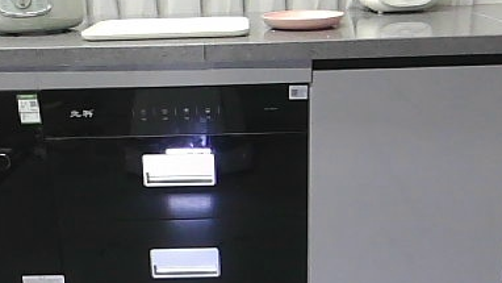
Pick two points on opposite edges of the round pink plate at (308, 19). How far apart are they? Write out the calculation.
Real span: about 17.4 cm
Opposite edges: (264, 19), (339, 19)
Span in pixels = 339 - 264 = 75 px
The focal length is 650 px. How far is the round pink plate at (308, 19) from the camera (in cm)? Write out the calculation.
Distance = focal length * real span / span in pixels = 650 * 17.4 / 75 = 150.8 cm
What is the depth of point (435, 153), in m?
1.45
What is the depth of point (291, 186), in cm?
149.5
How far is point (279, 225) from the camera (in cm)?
153.5
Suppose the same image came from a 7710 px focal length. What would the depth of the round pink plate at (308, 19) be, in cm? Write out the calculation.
Distance = focal length * real span / span in pixels = 7710 * 17.4 / 75 = 1788.7 cm
